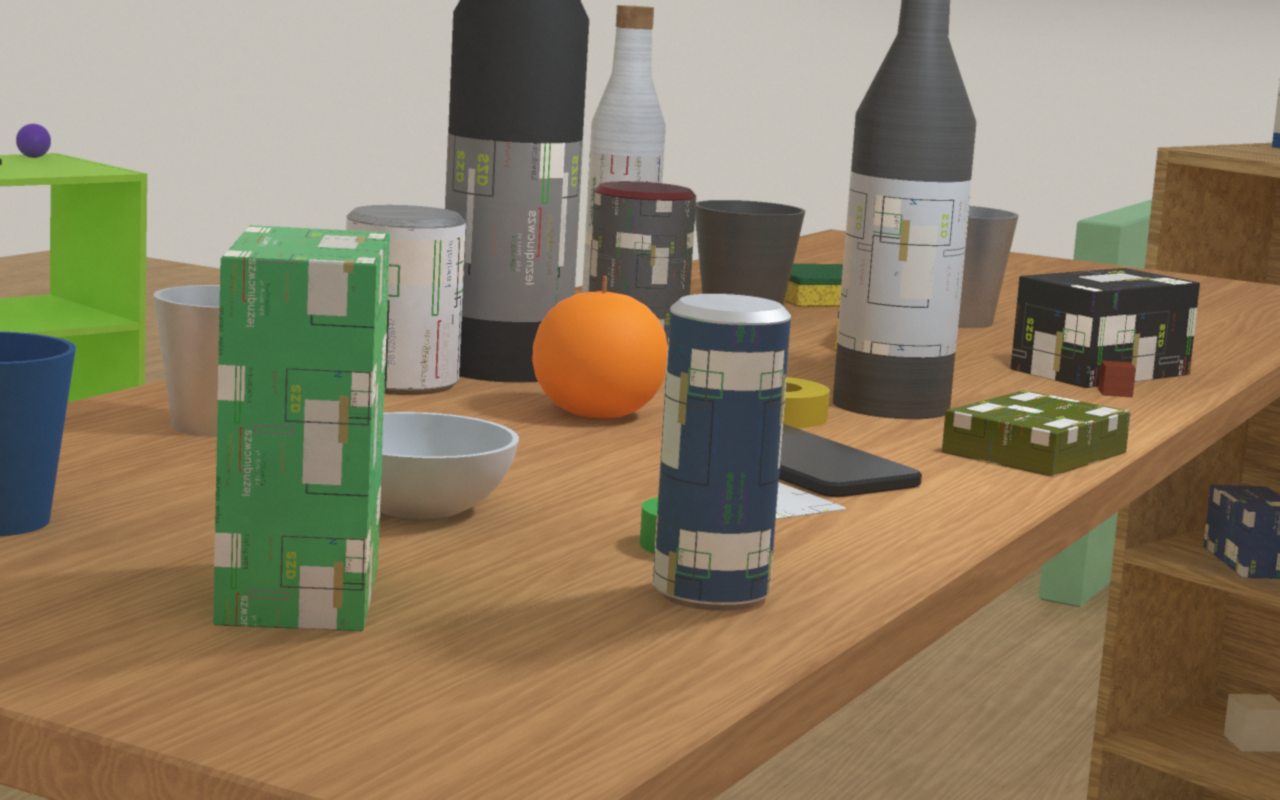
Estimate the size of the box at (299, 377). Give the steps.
Actual span ≈ 17.1 cm
Edge pixels: (291, 627), (305, 228)
Apparent span = √((305 − 291)² + (627 − 228)²) = 399 px
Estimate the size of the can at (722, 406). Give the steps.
Actual span ≈ 13.8 cm
Edge pixels: (708, 609), (731, 295)
Apparent span = √((731 − 708)² + (609 − 295)²) = 315 px
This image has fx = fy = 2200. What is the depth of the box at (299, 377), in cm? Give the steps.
Distance from the camera = focal length × actual span / apparent span = 2200 × 17.1 / 399 = 94.3 cm
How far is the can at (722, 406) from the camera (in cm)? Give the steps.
Distance from the camera = focal length × actual span / apparent span = 2200 × 13.8 / 315 = 96.4 cm
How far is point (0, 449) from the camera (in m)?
1.00
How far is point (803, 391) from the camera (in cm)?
135.6
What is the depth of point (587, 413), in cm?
131.5
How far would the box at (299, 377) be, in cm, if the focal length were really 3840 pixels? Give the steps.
Distance from the camera = focal length × actual span / apparent span = 3840 × 17.1 / 399 = 164.6 cm
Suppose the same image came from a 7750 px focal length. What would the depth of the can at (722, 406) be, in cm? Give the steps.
Distance from the camera = focal length × actual span / apparent span = 7750 × 13.8 / 315 = 339.5 cm
